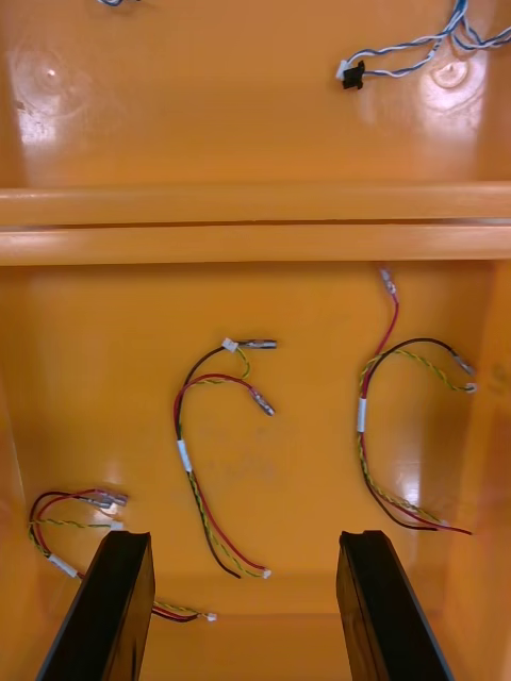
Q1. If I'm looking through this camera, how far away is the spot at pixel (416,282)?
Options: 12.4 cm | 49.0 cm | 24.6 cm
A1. 24.6 cm

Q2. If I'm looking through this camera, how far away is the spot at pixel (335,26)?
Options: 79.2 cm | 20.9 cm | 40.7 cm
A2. 20.9 cm

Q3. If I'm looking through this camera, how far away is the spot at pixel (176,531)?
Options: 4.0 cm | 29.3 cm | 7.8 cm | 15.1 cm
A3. 29.3 cm

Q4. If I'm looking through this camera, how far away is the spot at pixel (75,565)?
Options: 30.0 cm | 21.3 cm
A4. 30.0 cm

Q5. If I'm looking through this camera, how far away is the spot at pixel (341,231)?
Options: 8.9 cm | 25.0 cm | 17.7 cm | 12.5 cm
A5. 17.7 cm

